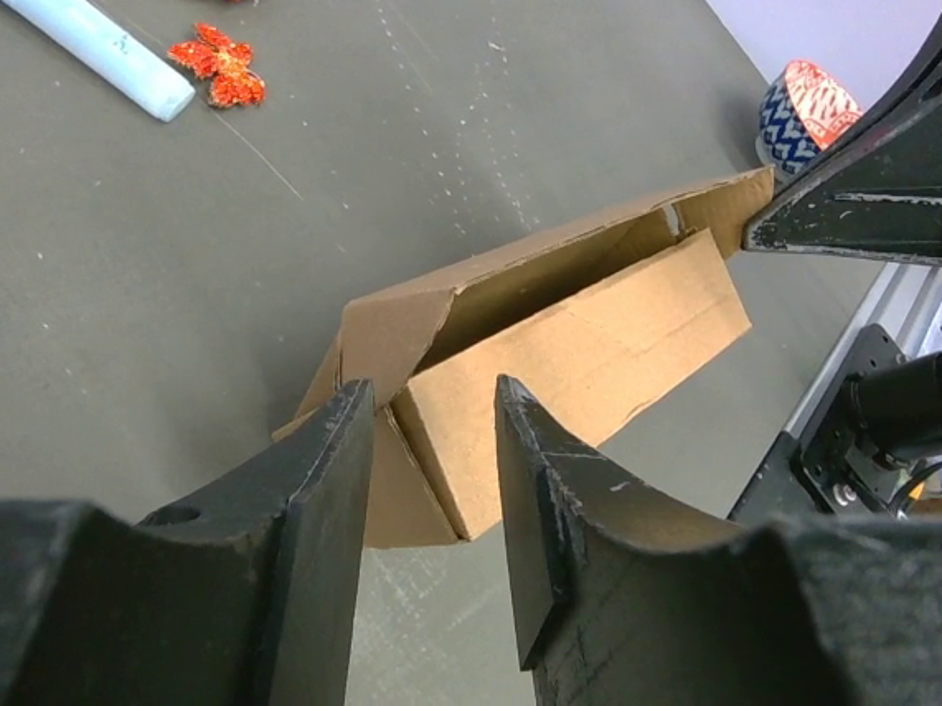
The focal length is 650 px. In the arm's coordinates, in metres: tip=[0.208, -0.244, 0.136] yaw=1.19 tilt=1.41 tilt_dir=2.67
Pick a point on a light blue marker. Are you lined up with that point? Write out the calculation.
Light blue marker: pixel (98, 38)
Where the gripper would land if lowered straight down: (281, 501)
Offset right in the picture ≈ -0.107 m
Offset up in the picture ≈ 0.173 m
Picture right, in the arm's axes = (cos(yaw), sin(yaw)) = (cos(1.19), sin(1.19)) = (0.372, 0.928)
Picture up, in the arm's axes = (-sin(yaw), cos(yaw)) = (-0.928, 0.372)
Move = offset right * picture right + offset up * picture up = -0.107 * (0.372, 0.928) + 0.173 * (-0.928, 0.372) = (-0.200, -0.035) m
Target = tip + move = (0.208, -0.244) + (-0.200, -0.035) = (0.008, -0.279) m
Distance to move = sqrt((-0.200)^2 + (-0.035)^2) = 0.203 m
Lined up (within 0.02 m)? 0.203 >= 0.02, so no
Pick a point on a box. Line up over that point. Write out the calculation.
Box: pixel (607, 305)
Where the gripper would land if lowered straight down: (281, 501)
Offset right in the picture ≈ 0.084 m
Offset up in the picture ≈ 0.059 m
Picture right, in the arm's axes = (cos(yaw), sin(yaw)) = (cos(1.19), sin(1.19)) = (0.372, 0.928)
Picture up, in the arm's axes = (-sin(yaw), cos(yaw)) = (-0.928, 0.372)
Move = offset right * picture right + offset up * picture up = 0.084 * (0.372, 0.928) + 0.059 * (-0.928, 0.372) = (-0.024, 0.100) m
Target = tip + move = (0.208, -0.244) + (-0.024, 0.100) = (0.184, -0.144) m
Distance to move = sqrt((-0.024)^2 + 0.100^2) = 0.103 m
Lined up before the move (within 0.02 m)? 0.103 >= 0.02, so no
